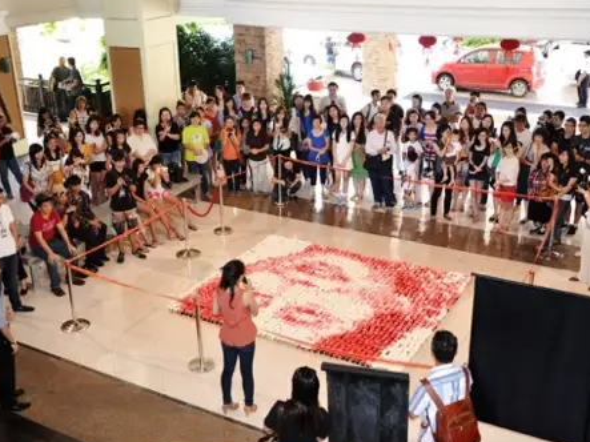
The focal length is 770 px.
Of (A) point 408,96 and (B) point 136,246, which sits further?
(A) point 408,96

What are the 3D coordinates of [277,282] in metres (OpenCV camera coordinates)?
(-0.22, 0.78, 9.65)

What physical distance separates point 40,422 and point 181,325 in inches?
84.5

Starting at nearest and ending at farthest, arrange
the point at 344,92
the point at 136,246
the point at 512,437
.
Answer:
the point at 512,437, the point at 136,246, the point at 344,92

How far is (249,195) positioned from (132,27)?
350 cm

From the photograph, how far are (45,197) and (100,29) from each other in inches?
698

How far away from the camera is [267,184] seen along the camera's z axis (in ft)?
41.2

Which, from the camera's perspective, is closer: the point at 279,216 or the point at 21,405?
the point at 21,405

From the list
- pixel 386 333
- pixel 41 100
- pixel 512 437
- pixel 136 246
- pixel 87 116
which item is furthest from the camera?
pixel 41 100

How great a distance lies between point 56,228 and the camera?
915cm

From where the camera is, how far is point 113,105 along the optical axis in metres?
13.9

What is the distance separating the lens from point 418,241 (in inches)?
422

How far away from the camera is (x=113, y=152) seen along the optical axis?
10739mm

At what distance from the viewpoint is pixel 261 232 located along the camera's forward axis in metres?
11.2

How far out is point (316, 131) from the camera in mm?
11795

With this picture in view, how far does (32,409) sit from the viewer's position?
741 cm

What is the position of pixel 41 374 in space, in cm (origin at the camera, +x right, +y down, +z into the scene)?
(-265, 161, 800)

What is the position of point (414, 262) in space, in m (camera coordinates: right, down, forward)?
(1.56, 0.55, 10.09)

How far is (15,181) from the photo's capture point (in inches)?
532

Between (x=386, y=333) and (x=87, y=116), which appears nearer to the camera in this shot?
(x=386, y=333)

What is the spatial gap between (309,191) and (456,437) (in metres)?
7.90

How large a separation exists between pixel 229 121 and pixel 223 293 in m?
6.06

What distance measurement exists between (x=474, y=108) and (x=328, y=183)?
2529 millimetres
